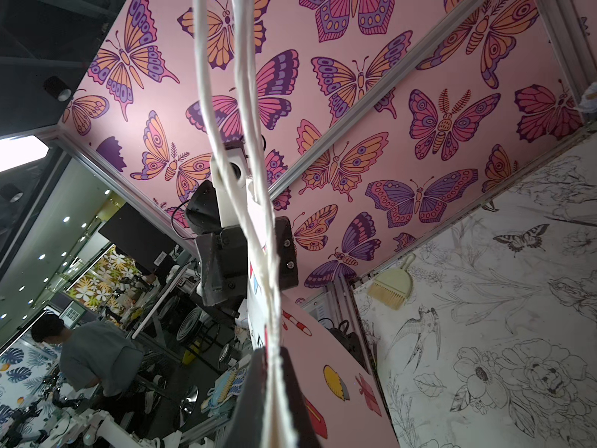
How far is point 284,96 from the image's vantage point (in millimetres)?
636

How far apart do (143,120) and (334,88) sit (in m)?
0.51

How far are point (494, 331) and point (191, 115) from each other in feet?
2.63

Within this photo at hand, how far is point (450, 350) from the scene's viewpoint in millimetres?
546

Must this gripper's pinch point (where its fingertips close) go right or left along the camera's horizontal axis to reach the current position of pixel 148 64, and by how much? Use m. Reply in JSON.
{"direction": "left", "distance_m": 0.366}

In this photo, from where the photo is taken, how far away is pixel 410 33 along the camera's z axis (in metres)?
0.59

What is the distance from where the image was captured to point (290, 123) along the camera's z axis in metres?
0.67

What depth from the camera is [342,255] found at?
85.7 centimetres

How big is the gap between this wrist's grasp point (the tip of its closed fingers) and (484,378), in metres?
0.55

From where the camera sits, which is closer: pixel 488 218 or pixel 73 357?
pixel 488 218

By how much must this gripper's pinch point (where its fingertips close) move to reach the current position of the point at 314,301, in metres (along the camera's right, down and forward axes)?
(0.062, 0.207, 0.818)

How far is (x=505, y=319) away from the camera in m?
0.52

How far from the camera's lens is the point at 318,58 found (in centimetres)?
60.5

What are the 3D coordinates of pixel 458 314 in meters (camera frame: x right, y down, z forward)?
(0.332, 0.177, 0.579)

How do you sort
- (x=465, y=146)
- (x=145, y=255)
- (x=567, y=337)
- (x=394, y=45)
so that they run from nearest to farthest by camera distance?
(x=567, y=337), (x=394, y=45), (x=465, y=146), (x=145, y=255)

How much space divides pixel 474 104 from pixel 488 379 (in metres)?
0.57

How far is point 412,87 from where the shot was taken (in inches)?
25.36

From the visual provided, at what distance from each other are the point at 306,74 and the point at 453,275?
1.863ft

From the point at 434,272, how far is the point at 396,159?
0.949 feet

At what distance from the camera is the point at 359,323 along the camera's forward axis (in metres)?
0.73

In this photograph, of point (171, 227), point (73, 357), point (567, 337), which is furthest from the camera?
point (73, 357)

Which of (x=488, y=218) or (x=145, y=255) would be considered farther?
(x=145, y=255)

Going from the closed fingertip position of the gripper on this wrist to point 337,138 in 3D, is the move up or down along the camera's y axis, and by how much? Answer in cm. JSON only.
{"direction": "up", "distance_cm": 25.8}

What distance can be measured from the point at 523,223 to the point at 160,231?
3.403ft

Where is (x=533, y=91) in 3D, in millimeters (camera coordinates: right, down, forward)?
(556, -296, 669)

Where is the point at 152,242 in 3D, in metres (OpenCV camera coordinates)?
(-0.536, 0.064, 0.862)
